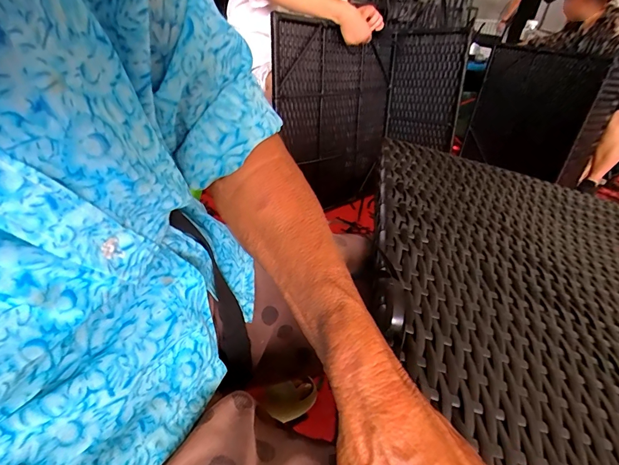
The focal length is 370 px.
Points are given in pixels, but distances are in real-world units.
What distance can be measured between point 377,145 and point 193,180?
128.5cm

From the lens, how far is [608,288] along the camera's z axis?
45.0 cm

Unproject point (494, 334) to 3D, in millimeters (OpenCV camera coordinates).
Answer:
(172, 95, 344)

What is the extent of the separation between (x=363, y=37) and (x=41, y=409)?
1204mm

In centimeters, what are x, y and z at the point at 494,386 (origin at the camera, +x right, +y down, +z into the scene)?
(15.0, 12.5, 30.0)

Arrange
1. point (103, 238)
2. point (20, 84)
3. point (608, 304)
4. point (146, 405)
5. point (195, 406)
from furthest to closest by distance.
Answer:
point (608, 304), point (195, 406), point (146, 405), point (103, 238), point (20, 84)

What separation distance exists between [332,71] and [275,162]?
1.092m

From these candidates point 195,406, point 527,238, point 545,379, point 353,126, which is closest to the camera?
point 195,406

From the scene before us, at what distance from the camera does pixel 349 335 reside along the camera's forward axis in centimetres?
18.1

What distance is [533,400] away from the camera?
0.984ft

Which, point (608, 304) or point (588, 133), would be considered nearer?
point (608, 304)

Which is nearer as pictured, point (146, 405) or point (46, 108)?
point (46, 108)

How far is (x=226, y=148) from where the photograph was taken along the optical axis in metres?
0.250

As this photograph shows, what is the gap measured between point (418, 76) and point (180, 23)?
4.518 ft

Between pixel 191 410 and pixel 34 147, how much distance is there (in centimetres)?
19.7

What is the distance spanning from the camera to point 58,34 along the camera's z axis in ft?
0.483

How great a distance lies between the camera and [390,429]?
0.514 feet

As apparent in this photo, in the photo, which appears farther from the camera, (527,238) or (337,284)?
(527,238)

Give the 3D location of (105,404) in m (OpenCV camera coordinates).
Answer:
(-0.115, 0.097, 0.209)

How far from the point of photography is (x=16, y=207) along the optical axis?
14.8cm

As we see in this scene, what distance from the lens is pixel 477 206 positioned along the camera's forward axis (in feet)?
1.734

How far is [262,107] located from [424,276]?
0.237m

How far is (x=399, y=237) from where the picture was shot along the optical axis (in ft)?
1.399
